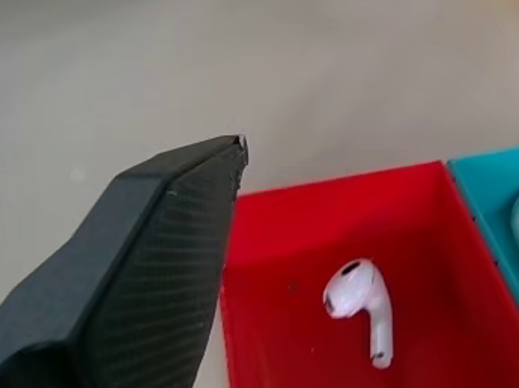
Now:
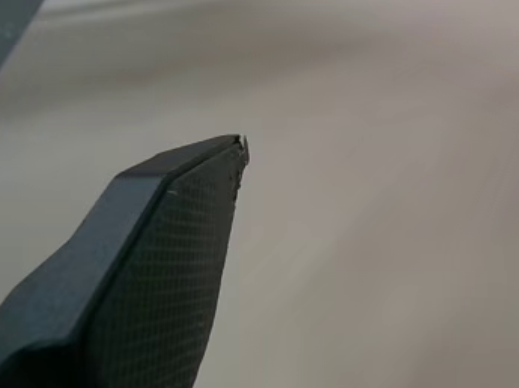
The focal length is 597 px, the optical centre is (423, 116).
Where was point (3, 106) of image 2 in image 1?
out of view
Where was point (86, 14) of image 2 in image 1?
out of view
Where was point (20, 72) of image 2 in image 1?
out of view
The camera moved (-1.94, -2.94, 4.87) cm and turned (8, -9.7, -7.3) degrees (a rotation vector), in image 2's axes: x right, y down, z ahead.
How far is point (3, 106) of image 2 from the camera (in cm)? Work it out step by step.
Match in image 1: out of view, so can't triangulate
Depth ≈ 27.9 cm
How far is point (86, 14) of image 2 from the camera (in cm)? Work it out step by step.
Match in image 1: out of view, so can't triangulate
Depth ≈ 36.1 cm
